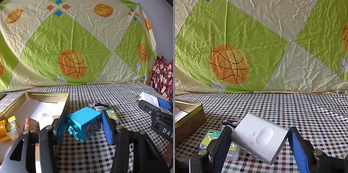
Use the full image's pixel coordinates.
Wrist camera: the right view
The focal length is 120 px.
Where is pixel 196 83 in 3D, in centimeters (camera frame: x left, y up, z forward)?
(29.6, 1.8, 48.7)

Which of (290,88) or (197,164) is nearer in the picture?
(197,164)

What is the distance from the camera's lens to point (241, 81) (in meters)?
0.457

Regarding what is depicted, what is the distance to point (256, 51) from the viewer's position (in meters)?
0.422

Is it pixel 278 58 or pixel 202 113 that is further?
pixel 278 58

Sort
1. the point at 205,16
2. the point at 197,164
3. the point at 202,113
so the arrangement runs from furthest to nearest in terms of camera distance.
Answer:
the point at 205,16
the point at 202,113
the point at 197,164

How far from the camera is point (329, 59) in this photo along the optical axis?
419 mm

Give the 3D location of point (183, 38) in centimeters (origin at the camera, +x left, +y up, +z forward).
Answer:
(32.8, 21.5, 40.0)

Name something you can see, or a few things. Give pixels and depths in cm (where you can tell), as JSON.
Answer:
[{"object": "white plug adapter", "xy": [260, 137], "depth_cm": 9.9}, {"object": "green-labelled small box", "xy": [211, 137]}, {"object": "tin", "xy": [192, 119], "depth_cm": 24.7}]

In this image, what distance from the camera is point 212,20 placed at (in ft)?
1.258

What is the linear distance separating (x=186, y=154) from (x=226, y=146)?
16.9 centimetres

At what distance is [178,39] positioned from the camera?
1.307ft

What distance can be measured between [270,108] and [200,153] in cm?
30.8

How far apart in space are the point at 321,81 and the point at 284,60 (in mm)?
175

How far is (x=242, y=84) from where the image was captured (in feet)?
1.517

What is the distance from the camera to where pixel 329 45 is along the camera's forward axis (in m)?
0.404

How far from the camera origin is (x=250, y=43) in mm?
413

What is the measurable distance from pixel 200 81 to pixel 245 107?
0.835ft
